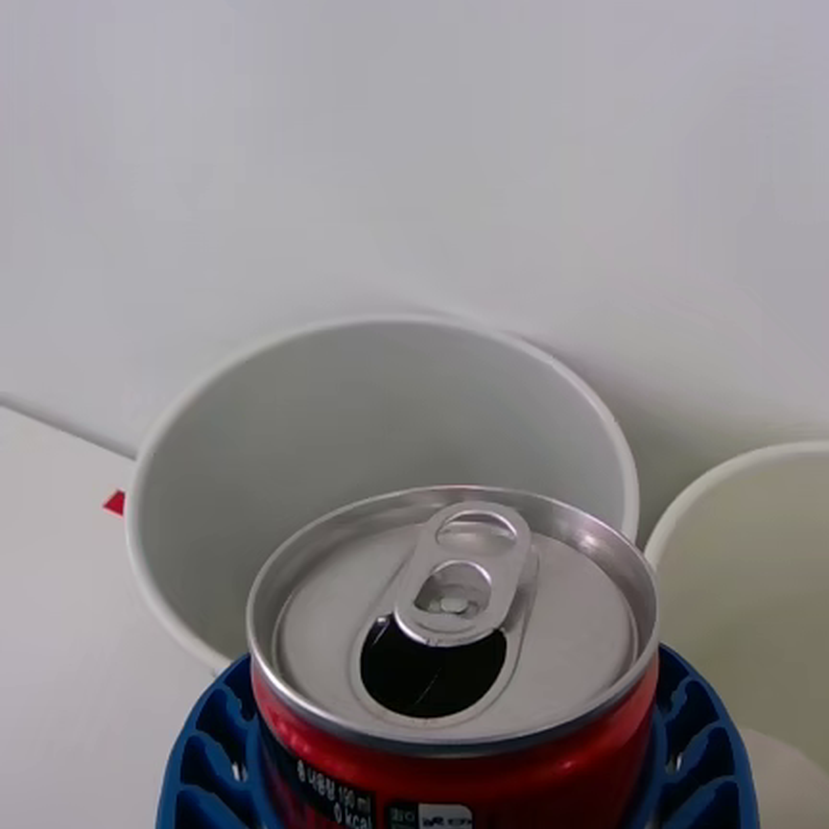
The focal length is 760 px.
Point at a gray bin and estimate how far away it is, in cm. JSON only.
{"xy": [327, 450], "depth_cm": 40.7}
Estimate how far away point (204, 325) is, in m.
0.47
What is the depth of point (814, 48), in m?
0.26
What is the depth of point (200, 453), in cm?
36.0
